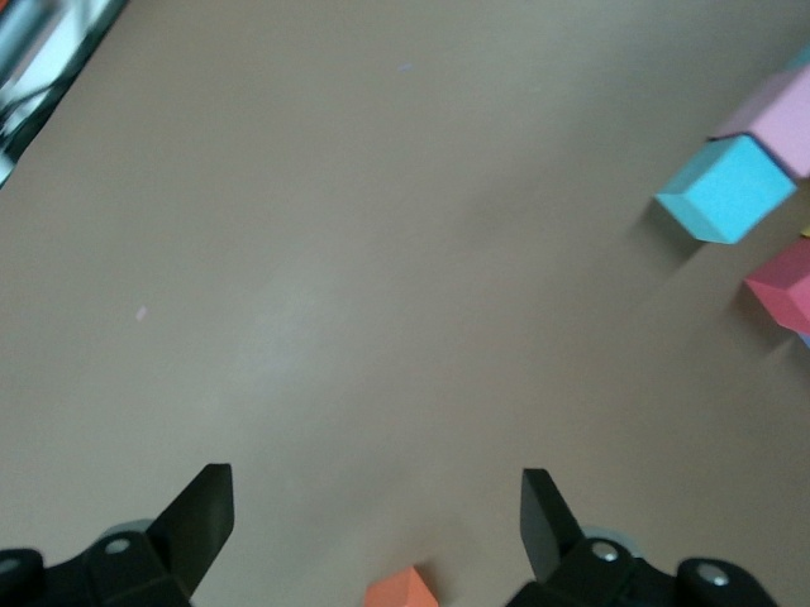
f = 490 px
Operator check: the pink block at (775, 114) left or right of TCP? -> right
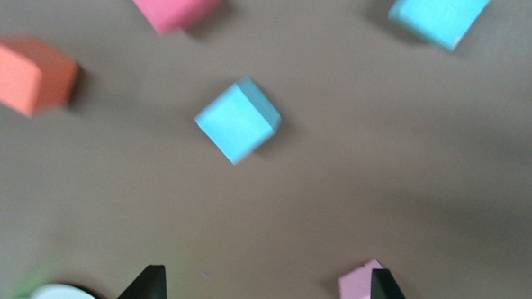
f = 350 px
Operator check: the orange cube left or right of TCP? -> left
